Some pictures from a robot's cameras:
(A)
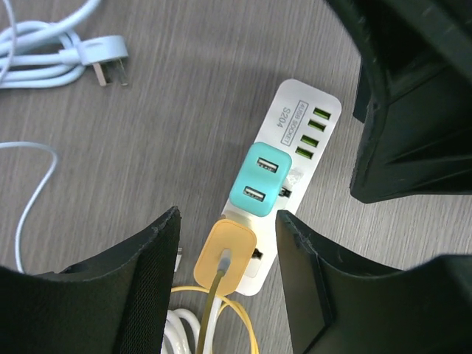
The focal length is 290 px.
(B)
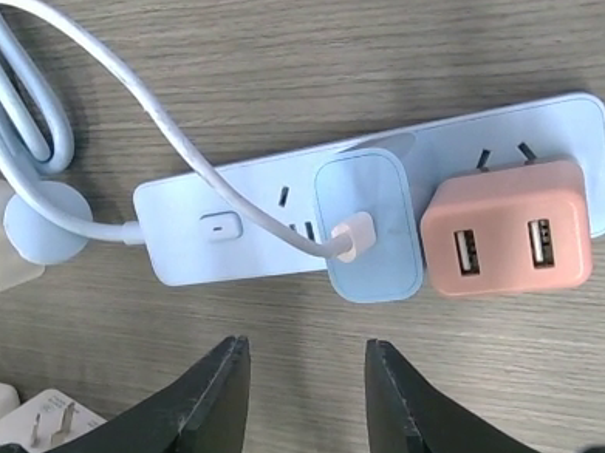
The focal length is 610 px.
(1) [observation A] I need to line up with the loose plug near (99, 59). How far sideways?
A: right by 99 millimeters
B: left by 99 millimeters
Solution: B: left by 99 millimeters
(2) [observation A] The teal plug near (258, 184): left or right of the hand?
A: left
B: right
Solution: B: right
